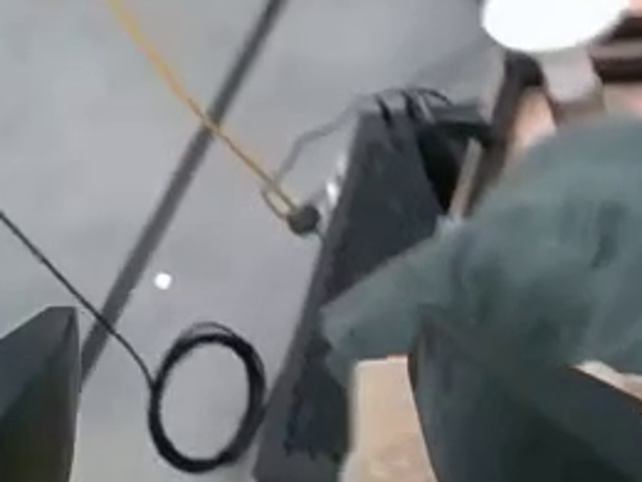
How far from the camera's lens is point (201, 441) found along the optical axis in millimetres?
1612

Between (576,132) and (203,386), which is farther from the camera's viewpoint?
(203,386)

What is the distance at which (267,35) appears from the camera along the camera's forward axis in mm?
2523

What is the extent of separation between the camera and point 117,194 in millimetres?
2268

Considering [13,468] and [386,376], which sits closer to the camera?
[13,468]

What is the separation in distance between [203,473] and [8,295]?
0.916m

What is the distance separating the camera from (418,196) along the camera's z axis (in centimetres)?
113.5

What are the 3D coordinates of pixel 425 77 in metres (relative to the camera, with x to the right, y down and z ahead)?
(0.264, -0.428, 2.156)

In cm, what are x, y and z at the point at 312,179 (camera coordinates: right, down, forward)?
(-2.9, -15.8, 206.7)

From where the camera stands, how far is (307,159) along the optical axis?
6.954 feet

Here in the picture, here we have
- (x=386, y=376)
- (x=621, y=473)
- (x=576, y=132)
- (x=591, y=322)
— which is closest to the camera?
(x=621, y=473)

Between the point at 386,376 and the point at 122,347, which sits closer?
the point at 386,376

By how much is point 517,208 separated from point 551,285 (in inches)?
1.83

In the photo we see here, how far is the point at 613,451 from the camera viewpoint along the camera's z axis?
0.240 ft

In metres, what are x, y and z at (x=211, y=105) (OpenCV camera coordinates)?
(-0.335, -0.410, 2.388)

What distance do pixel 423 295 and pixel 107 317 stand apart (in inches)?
66.75

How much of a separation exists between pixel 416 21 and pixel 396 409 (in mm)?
2145

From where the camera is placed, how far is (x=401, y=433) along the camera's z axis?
11.51 inches

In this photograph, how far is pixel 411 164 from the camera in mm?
1174

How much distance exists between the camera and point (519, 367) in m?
0.091

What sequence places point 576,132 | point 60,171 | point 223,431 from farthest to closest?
point 60,171 → point 223,431 → point 576,132

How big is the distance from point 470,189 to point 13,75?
2629mm

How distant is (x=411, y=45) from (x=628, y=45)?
1528 mm
